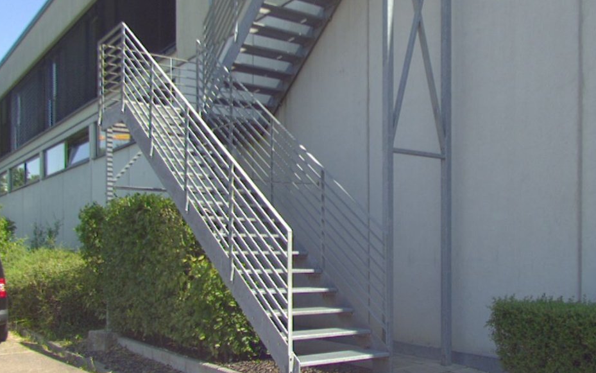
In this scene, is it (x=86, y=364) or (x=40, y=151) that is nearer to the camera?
(x=86, y=364)

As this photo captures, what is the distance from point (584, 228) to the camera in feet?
18.1

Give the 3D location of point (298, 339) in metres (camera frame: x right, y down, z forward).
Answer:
(0.01, 1.28, 5.40)

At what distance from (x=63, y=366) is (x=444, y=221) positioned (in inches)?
212

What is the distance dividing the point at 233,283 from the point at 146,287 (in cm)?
202

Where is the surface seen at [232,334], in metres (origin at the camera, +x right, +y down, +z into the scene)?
(-0.69, 1.53, 6.71)

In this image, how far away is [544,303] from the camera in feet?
17.7

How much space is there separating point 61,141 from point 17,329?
29.5 ft

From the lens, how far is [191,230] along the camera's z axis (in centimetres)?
679

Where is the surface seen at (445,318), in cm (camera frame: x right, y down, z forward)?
(152, 132, 644)

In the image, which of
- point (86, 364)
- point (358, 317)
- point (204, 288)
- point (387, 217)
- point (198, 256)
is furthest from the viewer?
point (86, 364)

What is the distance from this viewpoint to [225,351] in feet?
21.9

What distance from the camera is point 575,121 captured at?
5653 mm

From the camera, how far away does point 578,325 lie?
13.7 feet

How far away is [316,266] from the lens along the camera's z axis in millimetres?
6614

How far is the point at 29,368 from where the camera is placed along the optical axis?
8467 mm

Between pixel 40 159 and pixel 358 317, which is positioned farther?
pixel 40 159

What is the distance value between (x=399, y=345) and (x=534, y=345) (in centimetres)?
307

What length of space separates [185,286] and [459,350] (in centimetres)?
298

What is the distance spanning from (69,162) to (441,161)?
15.7 metres

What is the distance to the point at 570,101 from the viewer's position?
570 cm

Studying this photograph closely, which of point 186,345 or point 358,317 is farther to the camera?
point 186,345

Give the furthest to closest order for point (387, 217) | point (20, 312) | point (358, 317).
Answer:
point (20, 312) > point (387, 217) > point (358, 317)
